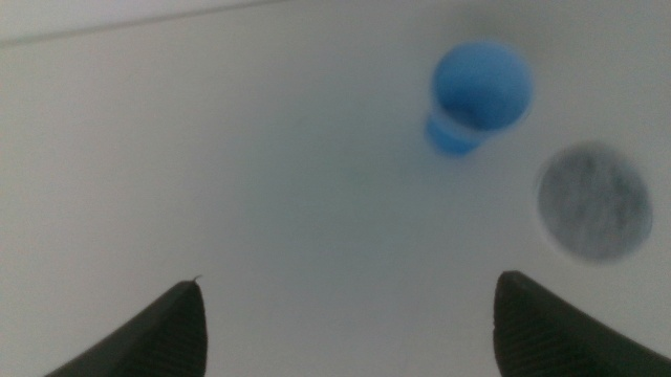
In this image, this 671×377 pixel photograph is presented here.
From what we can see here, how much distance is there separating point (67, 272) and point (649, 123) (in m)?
0.479

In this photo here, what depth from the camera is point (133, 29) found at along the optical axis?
42.7 cm

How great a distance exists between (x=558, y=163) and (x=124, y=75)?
0.372m

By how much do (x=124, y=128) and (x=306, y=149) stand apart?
157 millimetres

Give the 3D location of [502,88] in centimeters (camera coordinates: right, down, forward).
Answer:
(11.4, -7.3, 33.6)

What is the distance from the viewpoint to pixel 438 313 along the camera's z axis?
356 mm

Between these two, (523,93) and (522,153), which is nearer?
(523,93)

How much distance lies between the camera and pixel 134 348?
8.3 cm

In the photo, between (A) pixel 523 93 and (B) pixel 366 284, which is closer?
(A) pixel 523 93

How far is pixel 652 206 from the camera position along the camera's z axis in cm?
36.6

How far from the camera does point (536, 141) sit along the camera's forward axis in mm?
385

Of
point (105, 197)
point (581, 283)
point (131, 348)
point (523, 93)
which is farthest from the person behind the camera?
point (105, 197)

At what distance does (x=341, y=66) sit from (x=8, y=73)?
11.64 inches

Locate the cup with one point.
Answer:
(477, 95)

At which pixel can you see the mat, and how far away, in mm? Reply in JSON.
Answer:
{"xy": [594, 202], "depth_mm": 369}

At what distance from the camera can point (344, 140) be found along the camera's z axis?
393mm

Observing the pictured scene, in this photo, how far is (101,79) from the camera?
0.417m

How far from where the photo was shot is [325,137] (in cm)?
39.5

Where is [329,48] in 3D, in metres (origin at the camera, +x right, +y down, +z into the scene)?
(-0.010, -0.124, 0.414)
